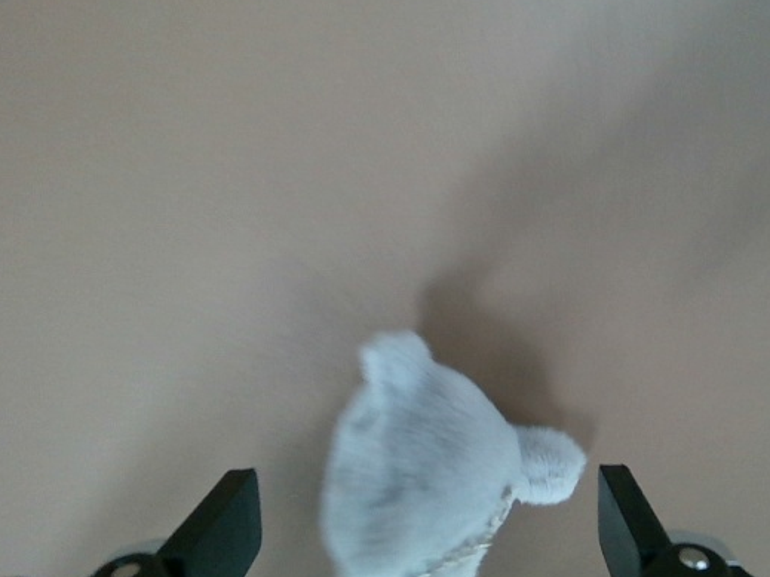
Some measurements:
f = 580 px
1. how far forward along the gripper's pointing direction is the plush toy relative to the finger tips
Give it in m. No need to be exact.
The fingertips would draw level with the plush toy after a forward move of 0.04 meters.
